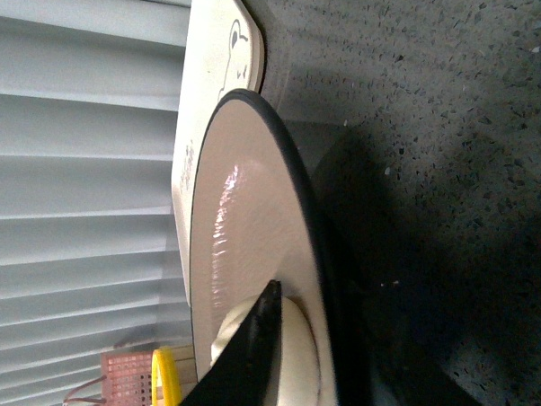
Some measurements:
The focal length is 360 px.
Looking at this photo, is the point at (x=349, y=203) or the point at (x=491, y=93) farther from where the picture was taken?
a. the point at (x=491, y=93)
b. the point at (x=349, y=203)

b

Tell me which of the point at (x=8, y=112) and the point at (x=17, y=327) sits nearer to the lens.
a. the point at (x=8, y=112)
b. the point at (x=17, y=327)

a

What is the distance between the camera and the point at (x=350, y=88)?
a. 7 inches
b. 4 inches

a

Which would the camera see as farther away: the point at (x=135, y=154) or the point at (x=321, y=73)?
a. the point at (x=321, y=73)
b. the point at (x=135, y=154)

b

